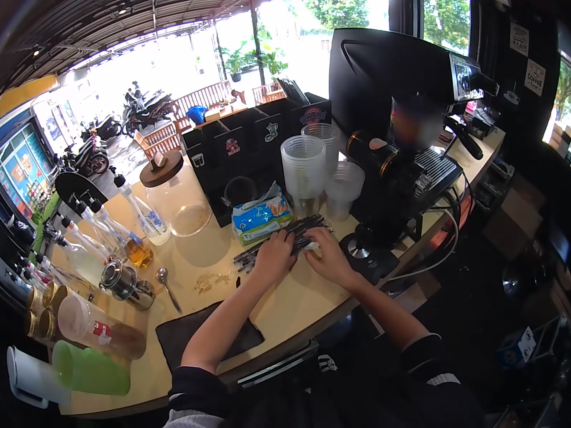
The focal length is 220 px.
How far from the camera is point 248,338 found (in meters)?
0.389

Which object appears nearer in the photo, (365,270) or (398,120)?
(398,120)

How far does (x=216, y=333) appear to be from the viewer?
0.309 m

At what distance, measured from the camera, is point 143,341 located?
38.2cm

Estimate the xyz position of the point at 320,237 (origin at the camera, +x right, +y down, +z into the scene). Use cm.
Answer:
(7.3, 4.8, 44.9)

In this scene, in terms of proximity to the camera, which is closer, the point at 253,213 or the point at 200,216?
the point at 253,213

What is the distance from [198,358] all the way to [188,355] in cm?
2.5

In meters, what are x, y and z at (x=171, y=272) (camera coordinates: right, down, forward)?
(-0.308, 0.156, 0.519)

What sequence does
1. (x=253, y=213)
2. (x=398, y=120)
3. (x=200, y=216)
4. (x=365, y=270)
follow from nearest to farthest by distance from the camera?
(x=398, y=120), (x=365, y=270), (x=253, y=213), (x=200, y=216)

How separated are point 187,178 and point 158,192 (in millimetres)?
113

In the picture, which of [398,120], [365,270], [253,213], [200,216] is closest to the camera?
[398,120]

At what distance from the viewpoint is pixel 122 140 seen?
5.682 metres

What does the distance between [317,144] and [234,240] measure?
1.062 feet

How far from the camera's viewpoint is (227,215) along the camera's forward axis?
0.594m

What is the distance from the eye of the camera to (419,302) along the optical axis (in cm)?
101.2

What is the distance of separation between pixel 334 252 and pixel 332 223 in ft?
0.508

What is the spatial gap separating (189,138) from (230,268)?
1.149 ft

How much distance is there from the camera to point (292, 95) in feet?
1.793

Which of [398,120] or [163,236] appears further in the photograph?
[163,236]

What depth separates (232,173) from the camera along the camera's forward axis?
56.6cm

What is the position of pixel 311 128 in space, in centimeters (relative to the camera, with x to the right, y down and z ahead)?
(6.4, -20.9, 50.6)

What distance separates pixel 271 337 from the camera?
1.286ft

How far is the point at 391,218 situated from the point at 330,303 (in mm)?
237
